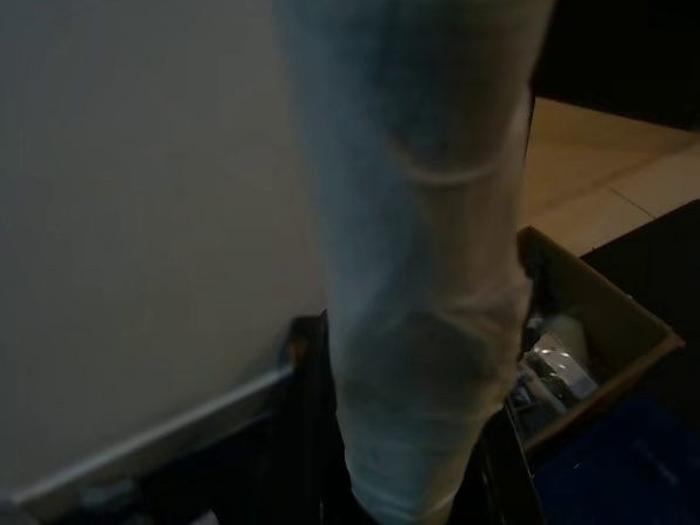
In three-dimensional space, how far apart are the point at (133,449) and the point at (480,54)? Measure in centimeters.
About 77.2 centimeters
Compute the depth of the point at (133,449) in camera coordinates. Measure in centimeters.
About 68.2 centimeters
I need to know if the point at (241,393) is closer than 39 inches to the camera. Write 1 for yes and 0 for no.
1
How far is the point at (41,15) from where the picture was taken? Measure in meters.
About 0.341 meters
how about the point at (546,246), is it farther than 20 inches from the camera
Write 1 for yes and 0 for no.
1
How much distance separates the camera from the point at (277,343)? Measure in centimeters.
About 68.4 centimeters
